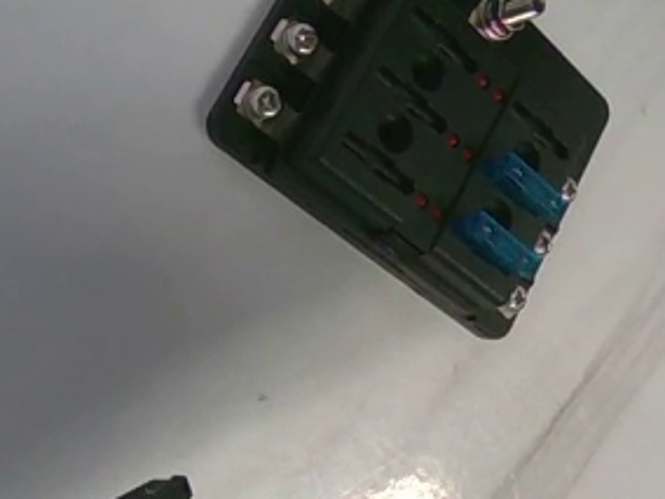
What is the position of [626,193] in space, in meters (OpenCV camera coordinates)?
(0.079, -0.015, 0.245)

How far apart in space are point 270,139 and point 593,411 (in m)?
0.115

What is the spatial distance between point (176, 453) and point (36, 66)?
0.075m

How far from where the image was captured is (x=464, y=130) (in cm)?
19.4

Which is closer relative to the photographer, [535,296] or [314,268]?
[314,268]

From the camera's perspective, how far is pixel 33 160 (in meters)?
0.174

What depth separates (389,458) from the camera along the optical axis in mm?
207

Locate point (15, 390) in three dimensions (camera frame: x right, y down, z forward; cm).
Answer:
(-5.6, 2.6, 17.0)

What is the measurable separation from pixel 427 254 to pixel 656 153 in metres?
0.096

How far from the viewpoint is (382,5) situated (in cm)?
18.9

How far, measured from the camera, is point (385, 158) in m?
0.185

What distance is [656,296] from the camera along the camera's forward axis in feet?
0.821

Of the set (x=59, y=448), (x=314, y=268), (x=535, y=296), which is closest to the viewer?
(x=59, y=448)

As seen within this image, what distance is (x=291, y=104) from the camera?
0.190 m

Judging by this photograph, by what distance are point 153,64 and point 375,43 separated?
0.042 metres

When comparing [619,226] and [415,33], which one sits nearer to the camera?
[415,33]

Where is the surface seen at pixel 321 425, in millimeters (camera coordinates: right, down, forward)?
(-2, 38, 199)

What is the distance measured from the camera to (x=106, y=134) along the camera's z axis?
0.180m

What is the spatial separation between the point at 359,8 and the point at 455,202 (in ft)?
0.146

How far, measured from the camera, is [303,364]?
19.8 cm

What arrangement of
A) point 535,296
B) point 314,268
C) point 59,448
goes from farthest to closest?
point 535,296
point 314,268
point 59,448

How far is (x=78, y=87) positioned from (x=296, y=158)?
0.041m
